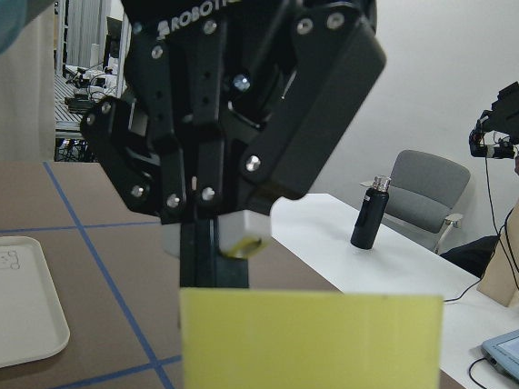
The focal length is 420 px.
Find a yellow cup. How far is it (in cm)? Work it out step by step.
Pixel: (280, 363)
Endpoints: (184, 362), (437, 362)
Size in pixels = 437 - 184 = 253 px
Real size: about 7.8 cm
Distance = focal length * real size / size in pixels = 420 * 7.8 / 253 = 12.9 cm
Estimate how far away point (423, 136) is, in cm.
265.3
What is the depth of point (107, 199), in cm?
98.0
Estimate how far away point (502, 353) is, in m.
0.870
